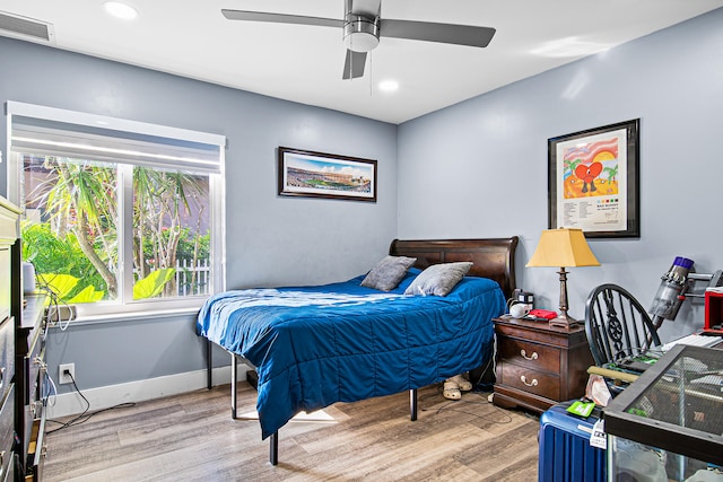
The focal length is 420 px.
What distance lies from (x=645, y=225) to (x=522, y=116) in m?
1.28

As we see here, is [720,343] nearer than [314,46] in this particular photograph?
Yes

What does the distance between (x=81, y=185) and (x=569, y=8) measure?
342 cm

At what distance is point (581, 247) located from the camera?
2.68 metres

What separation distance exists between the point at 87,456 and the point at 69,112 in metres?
2.20

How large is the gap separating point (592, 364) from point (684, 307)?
65 cm

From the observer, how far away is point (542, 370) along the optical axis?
2.73m

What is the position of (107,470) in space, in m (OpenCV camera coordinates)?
(-1.29, 1.17, 2.14)

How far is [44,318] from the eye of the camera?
91.6 inches

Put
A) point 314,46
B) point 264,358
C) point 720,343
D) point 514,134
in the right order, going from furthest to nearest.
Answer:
point 514,134 → point 314,46 → point 264,358 → point 720,343

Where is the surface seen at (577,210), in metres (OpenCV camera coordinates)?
(1.57, -0.22, 3.04)

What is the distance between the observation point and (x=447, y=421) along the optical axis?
2.71 meters

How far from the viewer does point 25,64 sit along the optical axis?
274 centimetres

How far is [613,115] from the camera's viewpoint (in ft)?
9.37

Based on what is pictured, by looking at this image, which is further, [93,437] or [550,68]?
[550,68]

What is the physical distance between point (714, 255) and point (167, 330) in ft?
12.0

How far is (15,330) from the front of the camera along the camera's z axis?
1274 millimetres

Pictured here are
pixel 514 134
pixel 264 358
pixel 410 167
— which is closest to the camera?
pixel 264 358

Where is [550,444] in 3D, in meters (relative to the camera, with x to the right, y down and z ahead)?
(0.52, 0.56, 1.15)

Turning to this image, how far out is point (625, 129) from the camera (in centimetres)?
279

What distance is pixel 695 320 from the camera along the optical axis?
2461 mm

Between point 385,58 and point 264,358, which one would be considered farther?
point 385,58

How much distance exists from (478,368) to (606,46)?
8.29ft
